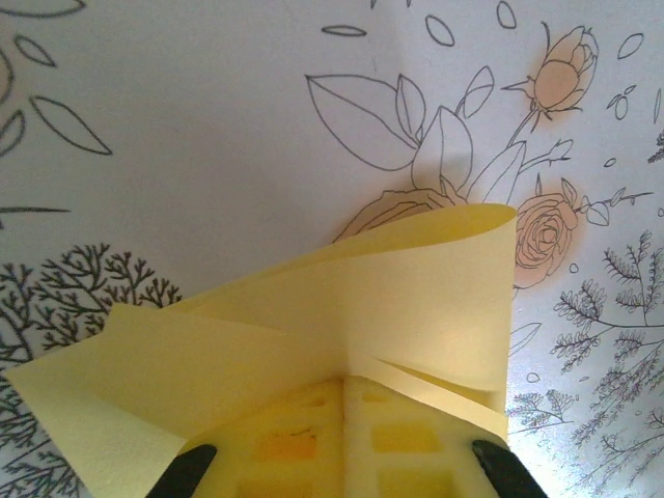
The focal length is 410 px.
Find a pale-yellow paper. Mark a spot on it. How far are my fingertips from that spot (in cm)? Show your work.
Where the fingertips would meet: pixel (343, 397), depth ≈ 9.4 cm
Pale-yellow paper: pixel (402, 305), depth ≈ 8.5 cm
Ahead = object depth - fingertip depth = 8.5 - 9.4 = -0.9 cm
Right of the fingertips ≈ 1.2 cm
Down from the fingertips ≈ -2.3 cm
Straight-line distance = √(ahead² + right² + down²) = √((-0.9)² + 1.2² + (-2.3)²) = 2.7 cm
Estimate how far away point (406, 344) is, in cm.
9.0
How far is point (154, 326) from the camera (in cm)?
6.8
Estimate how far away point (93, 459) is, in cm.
7.1
